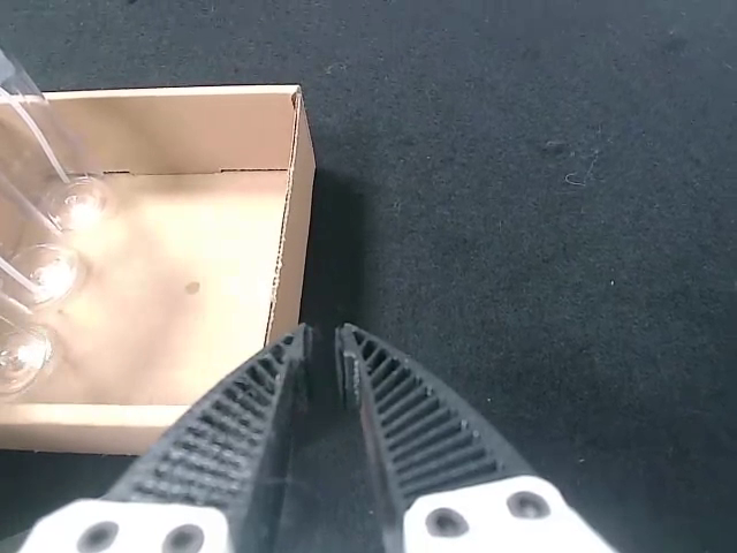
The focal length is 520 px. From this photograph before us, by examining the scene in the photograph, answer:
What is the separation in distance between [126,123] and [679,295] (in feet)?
0.842

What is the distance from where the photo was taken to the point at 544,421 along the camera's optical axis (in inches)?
7.74

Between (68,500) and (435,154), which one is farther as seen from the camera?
(435,154)

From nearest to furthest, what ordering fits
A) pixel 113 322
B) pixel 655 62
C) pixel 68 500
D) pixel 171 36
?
pixel 68 500
pixel 113 322
pixel 655 62
pixel 171 36

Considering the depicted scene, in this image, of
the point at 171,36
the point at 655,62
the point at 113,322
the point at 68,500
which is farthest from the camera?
the point at 171,36

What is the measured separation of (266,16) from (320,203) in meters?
0.161

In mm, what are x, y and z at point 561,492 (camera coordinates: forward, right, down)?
(184, 70, 78)

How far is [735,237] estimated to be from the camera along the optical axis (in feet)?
0.743

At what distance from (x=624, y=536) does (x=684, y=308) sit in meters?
0.093

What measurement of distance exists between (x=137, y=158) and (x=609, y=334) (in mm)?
235

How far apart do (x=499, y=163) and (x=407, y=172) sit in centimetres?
4.6

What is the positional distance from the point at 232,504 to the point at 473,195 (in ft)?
0.654

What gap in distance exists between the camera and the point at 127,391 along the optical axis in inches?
8.50

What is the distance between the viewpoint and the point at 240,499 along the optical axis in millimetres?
83

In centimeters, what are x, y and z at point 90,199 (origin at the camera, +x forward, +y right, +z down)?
(26.8, -13.8, -3.6)

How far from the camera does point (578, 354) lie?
0.208 meters

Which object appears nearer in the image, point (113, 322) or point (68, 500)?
point (68, 500)

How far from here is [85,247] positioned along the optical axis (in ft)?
0.841

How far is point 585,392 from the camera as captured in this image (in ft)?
0.657

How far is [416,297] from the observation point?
227 millimetres

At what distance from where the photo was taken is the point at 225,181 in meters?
0.268

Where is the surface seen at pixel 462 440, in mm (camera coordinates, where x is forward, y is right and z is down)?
(96, 18, 31)

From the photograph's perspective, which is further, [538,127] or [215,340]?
[538,127]
